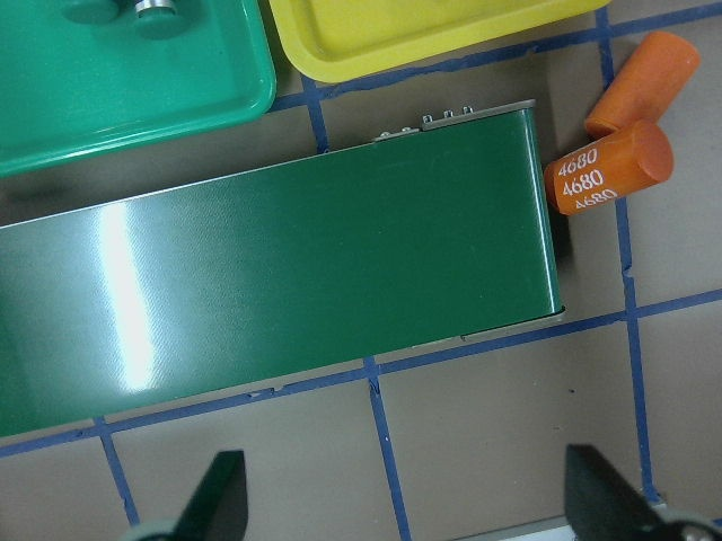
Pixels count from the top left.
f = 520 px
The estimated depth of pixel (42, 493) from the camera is 47.9 centimeters.
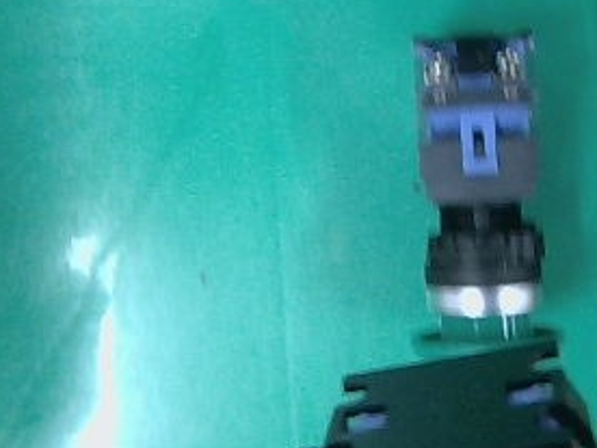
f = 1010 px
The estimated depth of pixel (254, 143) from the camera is 28.1 centimeters.
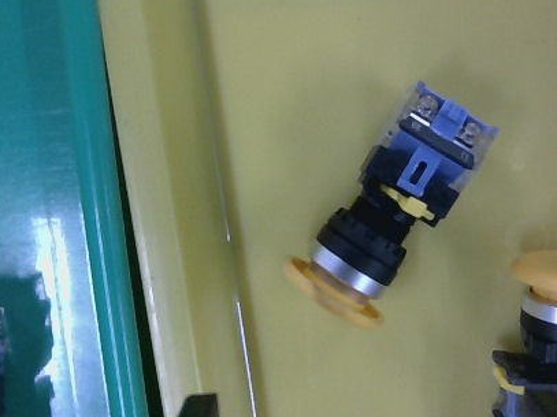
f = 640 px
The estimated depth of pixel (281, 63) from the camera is 22.7 centimeters.
